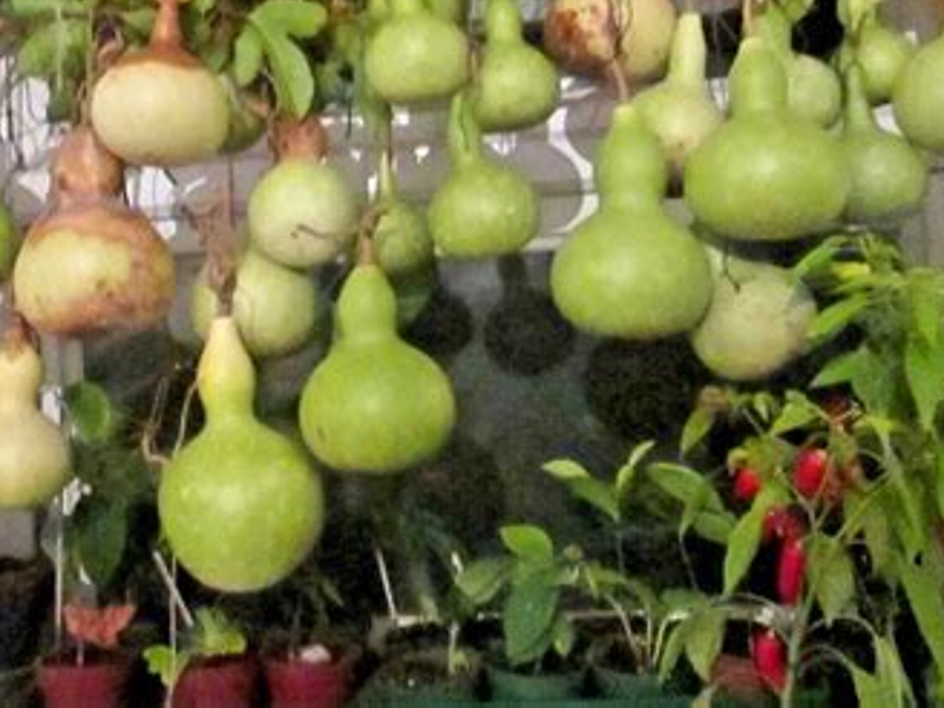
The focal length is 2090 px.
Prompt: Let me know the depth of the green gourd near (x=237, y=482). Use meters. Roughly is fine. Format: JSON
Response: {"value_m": 1.6}

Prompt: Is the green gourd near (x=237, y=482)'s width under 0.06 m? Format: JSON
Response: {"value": false}

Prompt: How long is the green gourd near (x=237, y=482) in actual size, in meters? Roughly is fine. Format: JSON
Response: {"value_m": 0.2}

